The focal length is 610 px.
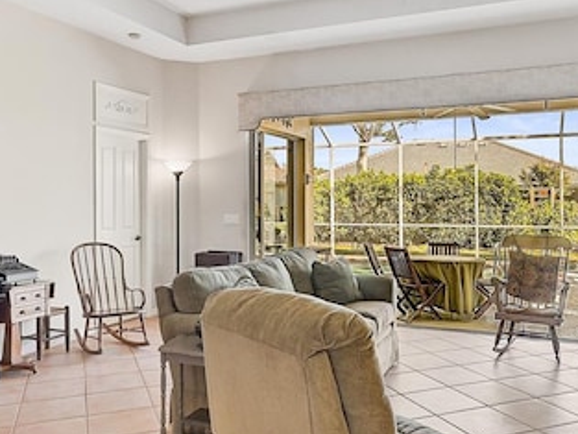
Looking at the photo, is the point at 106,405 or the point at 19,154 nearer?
the point at 106,405

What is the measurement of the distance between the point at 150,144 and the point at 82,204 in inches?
49.8

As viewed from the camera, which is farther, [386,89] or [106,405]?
[386,89]

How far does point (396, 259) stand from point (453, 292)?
0.79 m

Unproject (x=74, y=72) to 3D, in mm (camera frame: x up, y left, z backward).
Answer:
(1387, 2055, -5784)

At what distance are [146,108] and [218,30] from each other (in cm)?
128

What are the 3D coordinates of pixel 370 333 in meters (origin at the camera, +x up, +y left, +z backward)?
(-0.30, -0.21, -1.58)

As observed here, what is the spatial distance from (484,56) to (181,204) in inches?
146

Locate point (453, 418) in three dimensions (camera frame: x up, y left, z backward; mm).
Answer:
(-1203, -986, -3661)

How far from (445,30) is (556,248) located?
2337 mm

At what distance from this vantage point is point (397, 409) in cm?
386

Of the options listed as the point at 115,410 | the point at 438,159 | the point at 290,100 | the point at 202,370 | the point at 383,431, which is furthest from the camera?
the point at 438,159

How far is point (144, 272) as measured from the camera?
22.5ft

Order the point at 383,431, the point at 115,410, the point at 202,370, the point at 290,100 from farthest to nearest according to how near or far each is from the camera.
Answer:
the point at 290,100
the point at 115,410
the point at 202,370
the point at 383,431

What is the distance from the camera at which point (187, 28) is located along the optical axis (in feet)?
20.7

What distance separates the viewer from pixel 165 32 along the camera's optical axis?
5.99 metres

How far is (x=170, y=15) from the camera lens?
608 centimetres

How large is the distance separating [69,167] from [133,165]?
107 cm

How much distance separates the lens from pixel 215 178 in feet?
23.2

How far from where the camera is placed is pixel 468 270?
6909 mm

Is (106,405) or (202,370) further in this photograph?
(106,405)

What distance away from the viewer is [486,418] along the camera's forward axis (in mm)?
3665

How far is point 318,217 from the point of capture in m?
9.26
